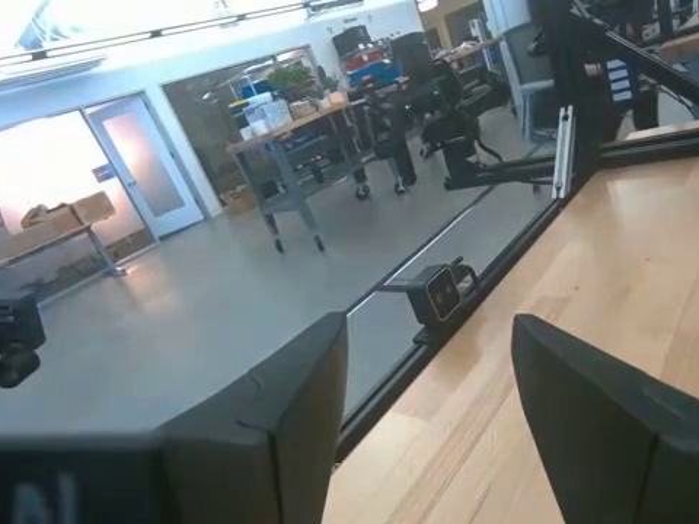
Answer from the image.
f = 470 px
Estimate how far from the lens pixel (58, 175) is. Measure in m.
4.154 metres
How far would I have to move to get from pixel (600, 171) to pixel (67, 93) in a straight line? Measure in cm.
456.9 centimetres
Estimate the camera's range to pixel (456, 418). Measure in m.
0.358 metres
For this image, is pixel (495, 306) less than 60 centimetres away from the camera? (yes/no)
yes
